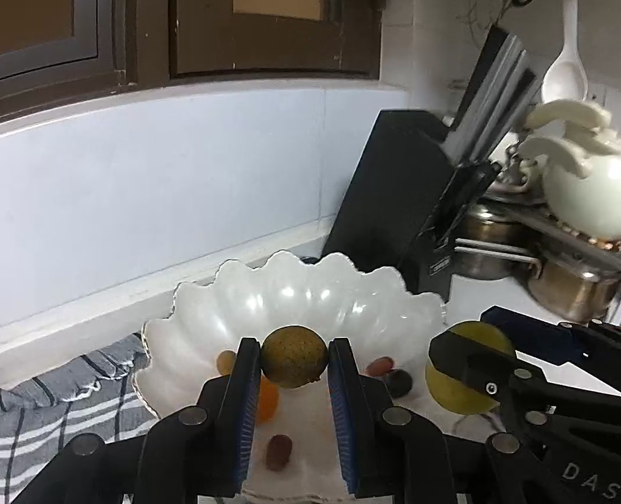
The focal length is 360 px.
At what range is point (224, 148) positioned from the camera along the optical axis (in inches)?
14.66

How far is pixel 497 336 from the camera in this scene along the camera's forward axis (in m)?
0.150

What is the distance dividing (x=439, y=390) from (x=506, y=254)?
36.0cm

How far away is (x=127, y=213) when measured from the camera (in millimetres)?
328

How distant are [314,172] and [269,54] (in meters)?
0.172

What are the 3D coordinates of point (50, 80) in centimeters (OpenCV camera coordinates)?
(-30.8, -21.0, 31.4)

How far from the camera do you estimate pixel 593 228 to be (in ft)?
1.115

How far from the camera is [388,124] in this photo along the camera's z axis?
13.65 inches

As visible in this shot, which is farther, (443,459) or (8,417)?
(8,417)

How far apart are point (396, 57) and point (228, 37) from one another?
29.2cm

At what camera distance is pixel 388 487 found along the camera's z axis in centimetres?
6.5

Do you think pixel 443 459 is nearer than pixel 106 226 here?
Yes

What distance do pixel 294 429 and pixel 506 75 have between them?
1.139 feet

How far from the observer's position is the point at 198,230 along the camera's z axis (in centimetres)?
39.4

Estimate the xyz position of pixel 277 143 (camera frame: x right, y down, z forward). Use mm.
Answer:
(-39, -129, 414)

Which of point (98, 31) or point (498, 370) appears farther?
point (98, 31)

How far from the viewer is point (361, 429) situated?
0.077m

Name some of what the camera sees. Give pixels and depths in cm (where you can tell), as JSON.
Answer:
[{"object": "white scalloped glass bowl", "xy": [204, 322]}, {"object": "grey-and-white checked cloth", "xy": [4, 451]}, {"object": "small speckled yellow-brown round fruit", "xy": [295, 355], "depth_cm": 11.3}, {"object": "cream ceramic kettle", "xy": [592, 199], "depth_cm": 32.4}, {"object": "small orange fruit", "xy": [267, 401]}]
